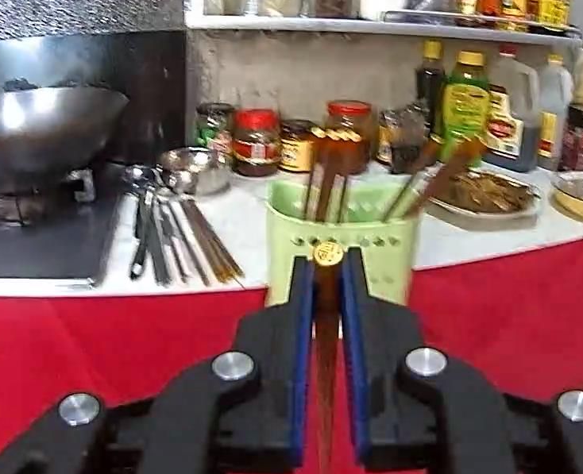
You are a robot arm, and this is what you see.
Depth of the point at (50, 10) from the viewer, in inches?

29.1 in

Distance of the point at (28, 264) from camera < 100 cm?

Yes

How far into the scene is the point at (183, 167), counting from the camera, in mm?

781 mm

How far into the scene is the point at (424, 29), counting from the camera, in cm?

76.7 cm

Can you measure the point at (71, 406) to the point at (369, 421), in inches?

1.9 in

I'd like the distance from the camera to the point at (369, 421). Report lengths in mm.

75 mm

